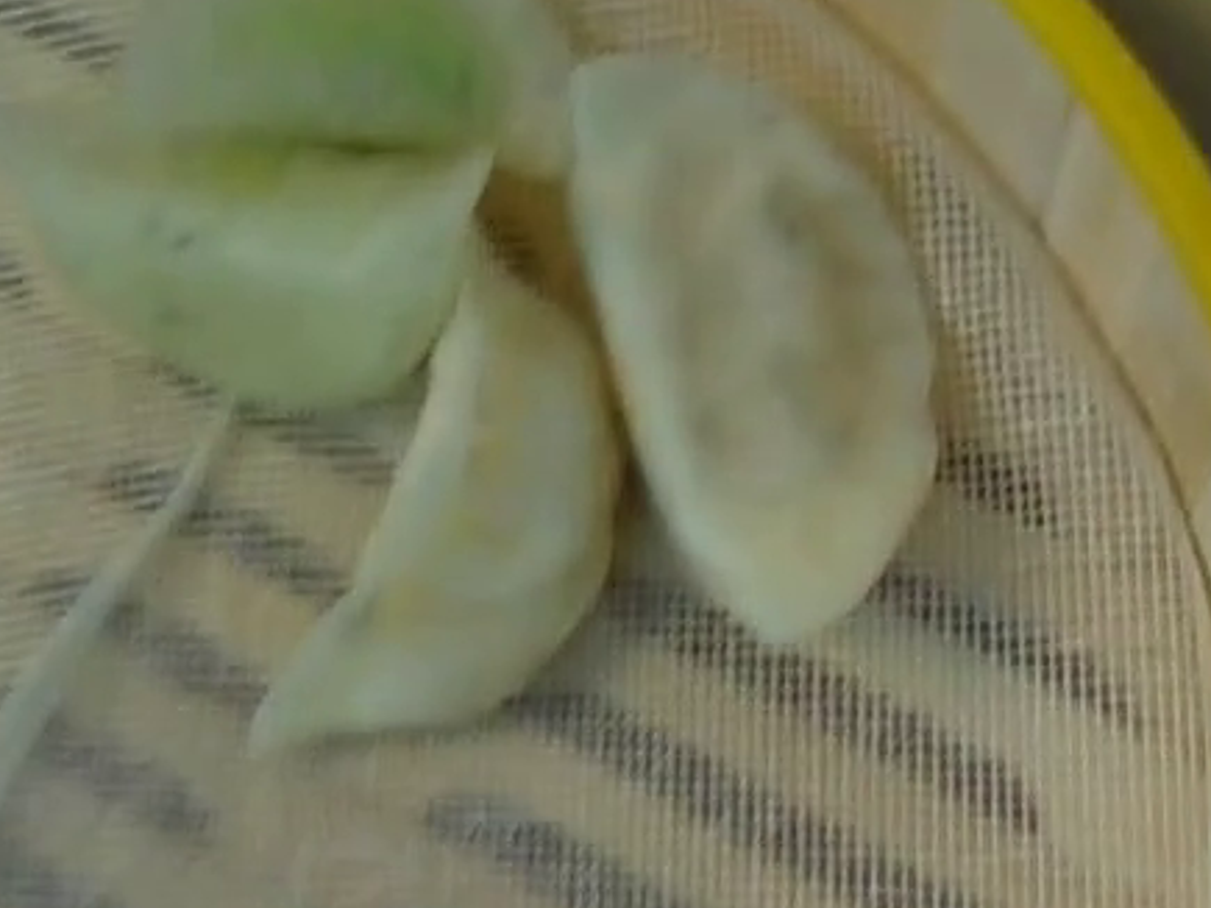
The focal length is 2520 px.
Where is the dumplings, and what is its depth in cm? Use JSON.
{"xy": [480, 544], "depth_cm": 24.9}
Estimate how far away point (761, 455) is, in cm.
25.0
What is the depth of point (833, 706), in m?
0.251
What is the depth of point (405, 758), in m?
0.255
